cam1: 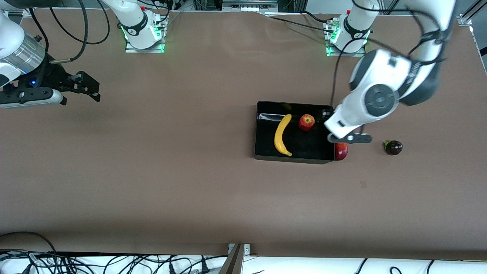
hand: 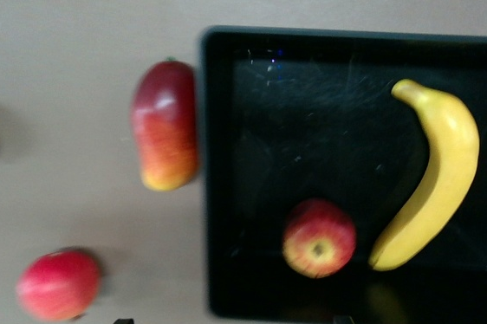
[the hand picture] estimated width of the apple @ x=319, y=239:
6.9 cm
